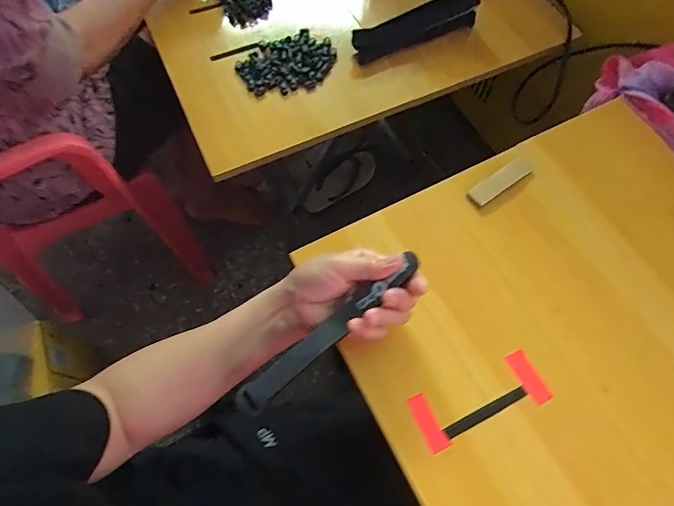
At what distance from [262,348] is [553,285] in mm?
319

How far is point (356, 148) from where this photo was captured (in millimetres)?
1149

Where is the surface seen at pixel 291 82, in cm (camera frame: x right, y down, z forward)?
(-6.5, -24.5, 60.5)

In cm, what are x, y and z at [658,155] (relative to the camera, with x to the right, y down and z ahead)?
(37.6, -11.4, 49.1)

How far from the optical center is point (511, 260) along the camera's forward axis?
464mm

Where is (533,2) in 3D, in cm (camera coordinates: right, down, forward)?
(35.4, -45.1, 75.6)

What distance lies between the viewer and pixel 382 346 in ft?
1.574

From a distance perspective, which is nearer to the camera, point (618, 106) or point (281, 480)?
point (281, 480)

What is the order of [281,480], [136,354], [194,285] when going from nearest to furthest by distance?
[136,354], [281,480], [194,285]

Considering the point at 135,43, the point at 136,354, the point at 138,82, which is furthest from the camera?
the point at 138,82

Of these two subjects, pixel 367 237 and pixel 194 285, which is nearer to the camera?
pixel 367 237

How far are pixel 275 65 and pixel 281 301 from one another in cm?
39.7

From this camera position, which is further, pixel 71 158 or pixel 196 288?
pixel 196 288

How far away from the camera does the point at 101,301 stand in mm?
994

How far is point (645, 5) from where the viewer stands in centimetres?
72.8

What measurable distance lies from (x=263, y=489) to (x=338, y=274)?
25.7 cm

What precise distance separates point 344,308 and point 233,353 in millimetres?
114

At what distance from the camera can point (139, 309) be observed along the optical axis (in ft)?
3.335

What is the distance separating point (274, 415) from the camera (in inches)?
19.37

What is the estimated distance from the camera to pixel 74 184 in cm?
64.1

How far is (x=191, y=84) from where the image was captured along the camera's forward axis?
0.731m

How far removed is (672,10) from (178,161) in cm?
96.7

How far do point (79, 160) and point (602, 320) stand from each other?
2.321 ft
